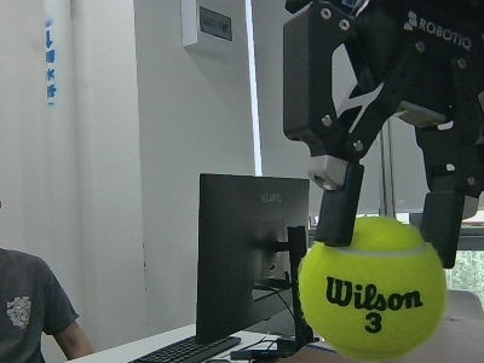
> Estimate the distance from the camera to the felt ball.
[A] 81.2 centimeters
[B] 44.3 centimeters
[C] 13.2 centimeters
[D] 24.1 centimeters
D
> Across, is the felt ball bigger than 20 centimeters?
[A] No
[B] Yes
A
